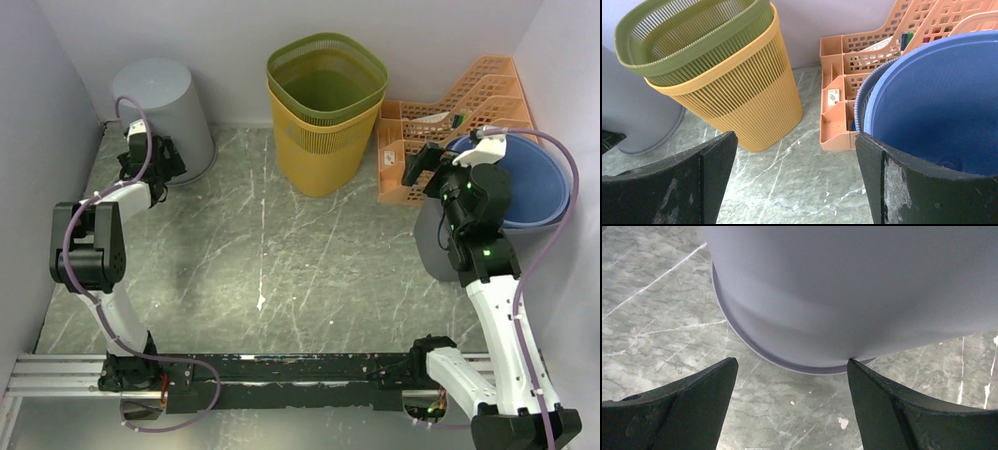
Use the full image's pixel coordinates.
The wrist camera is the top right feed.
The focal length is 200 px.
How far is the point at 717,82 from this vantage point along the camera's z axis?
0.319 metres

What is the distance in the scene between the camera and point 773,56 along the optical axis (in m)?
0.359

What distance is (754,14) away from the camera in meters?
0.284

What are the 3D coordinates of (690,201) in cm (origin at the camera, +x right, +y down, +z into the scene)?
(-5.0, 4.0, 8.9)

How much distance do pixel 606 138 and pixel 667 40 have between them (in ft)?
1.012

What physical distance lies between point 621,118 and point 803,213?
0.534 metres

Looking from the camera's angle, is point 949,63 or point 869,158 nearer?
point 869,158

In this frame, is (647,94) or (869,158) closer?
(869,158)

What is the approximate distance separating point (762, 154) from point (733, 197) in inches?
4.91

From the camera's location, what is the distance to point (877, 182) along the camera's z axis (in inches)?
4.15

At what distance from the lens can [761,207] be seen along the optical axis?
463mm

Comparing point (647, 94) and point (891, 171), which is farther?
point (647, 94)

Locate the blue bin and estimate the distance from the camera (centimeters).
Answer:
(938, 93), 26.5 centimeters

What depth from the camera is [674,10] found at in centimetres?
41.8

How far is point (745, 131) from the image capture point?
17.58 inches

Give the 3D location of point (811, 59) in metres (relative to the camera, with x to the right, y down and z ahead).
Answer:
(0.026, -0.171, 0.678)

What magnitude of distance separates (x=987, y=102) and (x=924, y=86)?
3.72 inches

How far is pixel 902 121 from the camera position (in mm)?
287
